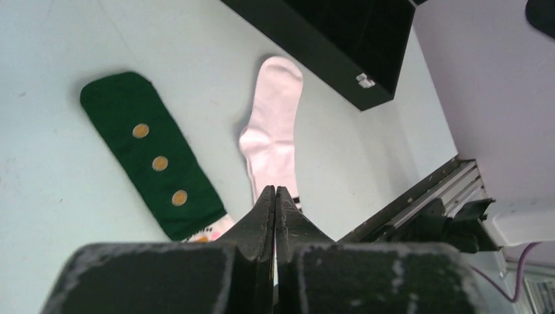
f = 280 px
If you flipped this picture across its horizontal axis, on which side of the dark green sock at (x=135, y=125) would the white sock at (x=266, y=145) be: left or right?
right

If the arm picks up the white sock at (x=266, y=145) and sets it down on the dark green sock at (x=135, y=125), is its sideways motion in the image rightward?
no

